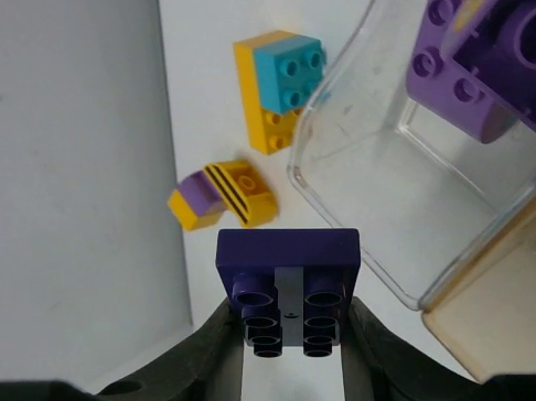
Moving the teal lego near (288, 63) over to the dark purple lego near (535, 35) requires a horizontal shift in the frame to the right.
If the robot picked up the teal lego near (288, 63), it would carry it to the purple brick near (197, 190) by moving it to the left in the frame.
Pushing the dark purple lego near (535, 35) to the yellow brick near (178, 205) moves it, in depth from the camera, farther
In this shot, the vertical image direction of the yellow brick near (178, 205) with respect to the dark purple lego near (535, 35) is down.
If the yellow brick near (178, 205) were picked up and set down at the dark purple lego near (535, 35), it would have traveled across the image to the right.
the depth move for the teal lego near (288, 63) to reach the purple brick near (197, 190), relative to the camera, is farther
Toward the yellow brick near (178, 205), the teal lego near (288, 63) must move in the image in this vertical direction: down.
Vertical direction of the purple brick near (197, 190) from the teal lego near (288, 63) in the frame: down
